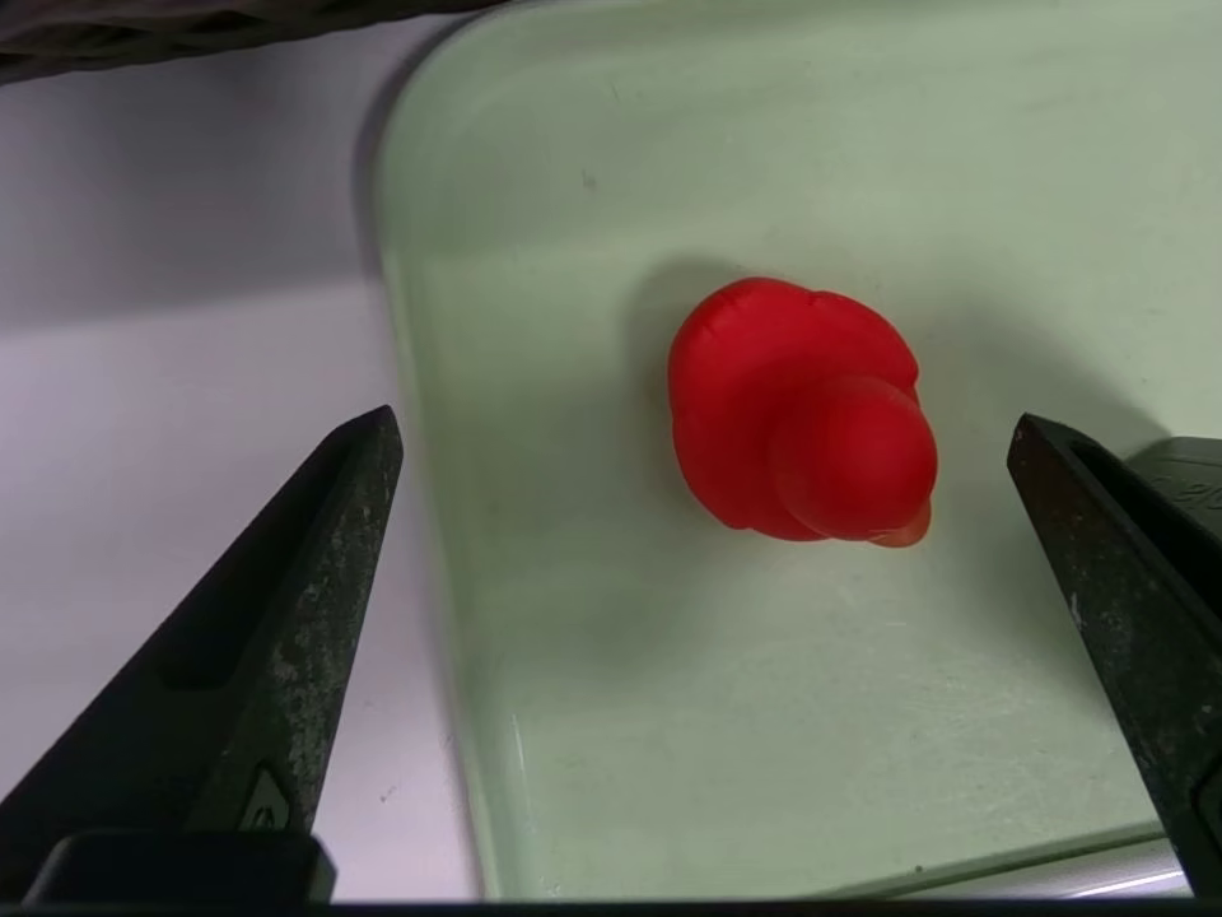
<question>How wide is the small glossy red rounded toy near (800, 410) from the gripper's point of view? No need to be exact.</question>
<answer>That'd be about 4 cm.</answer>
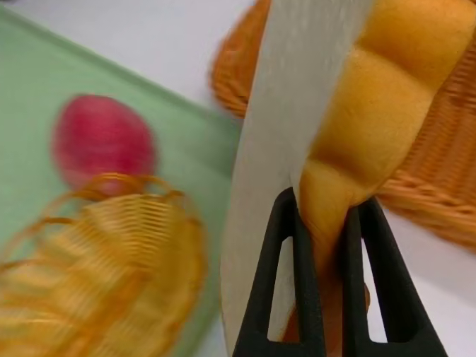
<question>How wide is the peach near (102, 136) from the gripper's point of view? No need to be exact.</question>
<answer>That'd be about 6 cm.</answer>
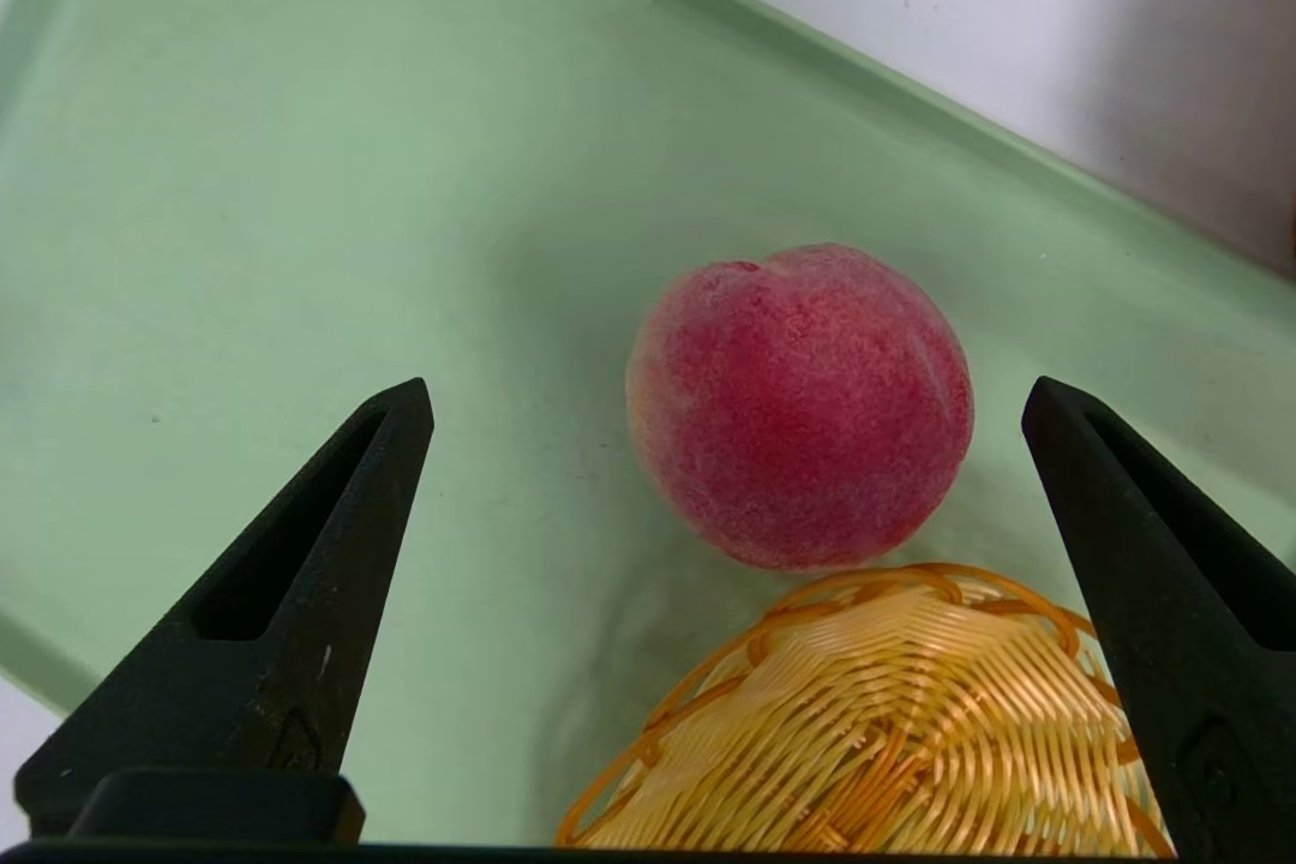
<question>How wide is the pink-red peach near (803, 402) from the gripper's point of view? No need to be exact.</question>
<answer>That'd be about 7 cm.</answer>
